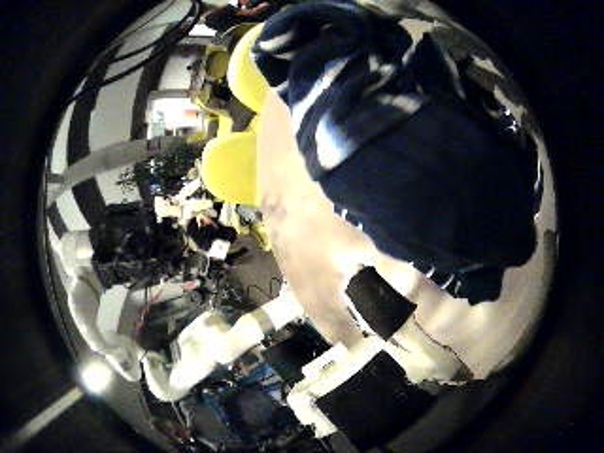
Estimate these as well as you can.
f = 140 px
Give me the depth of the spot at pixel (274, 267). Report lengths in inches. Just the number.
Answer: 76.2
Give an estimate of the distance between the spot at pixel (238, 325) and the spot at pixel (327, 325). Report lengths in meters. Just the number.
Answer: 0.250
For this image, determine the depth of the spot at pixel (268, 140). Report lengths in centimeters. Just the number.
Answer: 31.6
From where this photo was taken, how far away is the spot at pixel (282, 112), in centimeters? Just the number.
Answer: 26.4
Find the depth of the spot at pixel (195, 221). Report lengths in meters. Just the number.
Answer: 1.635
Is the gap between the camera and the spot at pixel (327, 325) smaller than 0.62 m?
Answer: yes
